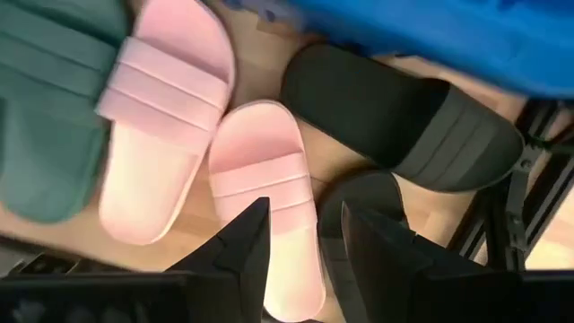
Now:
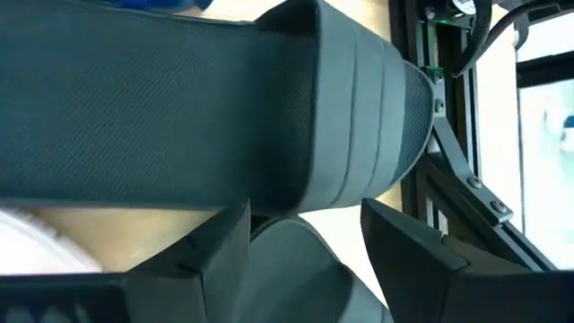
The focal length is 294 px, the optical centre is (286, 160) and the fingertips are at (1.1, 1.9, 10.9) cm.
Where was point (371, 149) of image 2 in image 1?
[445, 161]
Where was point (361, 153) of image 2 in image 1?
[437, 161]
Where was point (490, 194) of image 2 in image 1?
[520, 230]
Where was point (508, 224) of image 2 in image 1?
[517, 252]
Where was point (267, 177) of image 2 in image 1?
[386, 148]
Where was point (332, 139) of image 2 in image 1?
[424, 149]
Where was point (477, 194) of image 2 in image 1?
[510, 226]
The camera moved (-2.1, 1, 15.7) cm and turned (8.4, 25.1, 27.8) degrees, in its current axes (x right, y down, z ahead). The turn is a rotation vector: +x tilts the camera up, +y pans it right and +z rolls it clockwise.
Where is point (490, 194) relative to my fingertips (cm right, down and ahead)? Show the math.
Match in image 1: (520, 230)
Lens distortion: small
Without the rotation = (520, 230) rotated by (-8.4, -25.1, -27.8) degrees = (375, 187)
Disparity in x = 375 - 490 = -115 px
Pixels from centre = 375 - 286 = 89 px
Depth = (focal length · move right - pixels from centre · move ahead) / disparity = (294 · (-2.1) - 89 · 15.7) / (-115) = (-617.4 - 1397.3) / (-115) = -2014.7 / (-115) = 17.5 cm
Right of the camera ≈ 12.3 cm
Down from the camera ≈ 2.1 cm
From the fingertips = (right, down, depth) - fingertips = (12.3, 2.1, 17.5) - (1.1, 1.9, 10.9) = (11.2, 0.2, 6.6) cm
Would closing now pinch that exact spot? no
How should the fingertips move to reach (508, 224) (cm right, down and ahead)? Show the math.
Match in image 1: (517, 252)
Lens distortion: small
Without the rotation = (517, 252) rotated by (-8.4, -25.1, -27.8) degrees = (382, 204)
Disparity in x = 382 - 508 = -126 px
Pixels from centre = 382 - 286 = 96 px
Depth = (focal length · move right - pixels from centre · move ahead) / disparity = (294 · (-2.1) - 96 · 15.7) / (-126) = (-617.4 - 1507.2) / (-126) = -2124.6 / (-126) = 16.9 cm
Right of the camera ≈ 12.9 cm
Down from the camera ≈ 3.8 cm
From the fingertips = (right, down, depth) - fingertips = (12.9, 3.8, 16.9) - (1.1, 1.9, 10.9) = (11.8, 1.9, 6.0) cm
Would closing now pinch that exact spot? no
